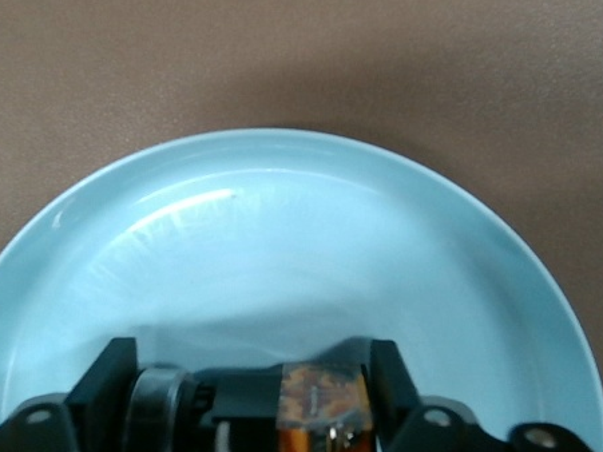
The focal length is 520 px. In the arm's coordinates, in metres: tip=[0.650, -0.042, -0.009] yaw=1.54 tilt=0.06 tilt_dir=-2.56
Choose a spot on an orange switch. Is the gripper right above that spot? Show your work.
Orange switch: at (314, 396)
Going straight down, the gripper lands at: (252, 378)
Gap right in the image ≈ 0.020 m
Gap up in the image ≈ 0.008 m, after correcting for the viewing angle (in raw pixels, the point is below the landing spot)
Image right, in the arm's axes = (cos(yaw), sin(yaw)) = (cos(1.54), sin(1.54)) = (0.031, 1.000)
Image up, in the arm's axes = (-sin(yaw), cos(yaw)) = (-1.000, 0.031)
Move = gap right × image right + gap up × image up = 0.020 × (0.031, 1.000) + 0.008 × (-1.000, 0.031) = (-0.007, 0.020) m
New position = tip + move = (0.650, -0.042) + (-0.007, 0.020) = (0.643, -0.022) m
Distance to move = √((-0.007)² + 0.020²) = 0.021 m
Lined up (within 0.02 m)? 0.021 ≥ 0.02, so no
